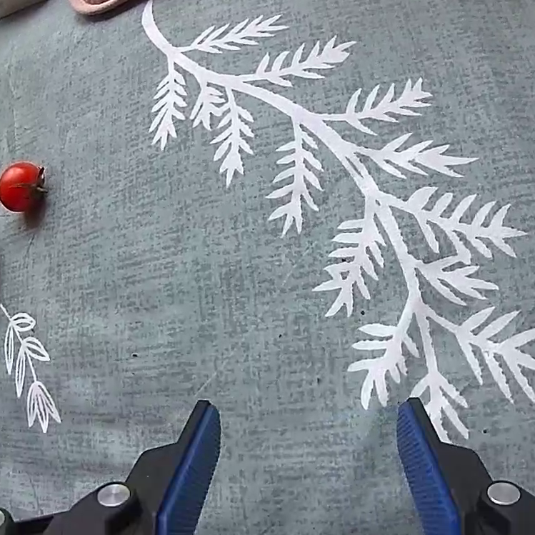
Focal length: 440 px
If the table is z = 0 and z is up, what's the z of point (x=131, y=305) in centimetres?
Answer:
0 cm.
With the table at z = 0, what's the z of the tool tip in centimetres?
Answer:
2 cm.
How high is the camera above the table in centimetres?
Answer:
15 cm.
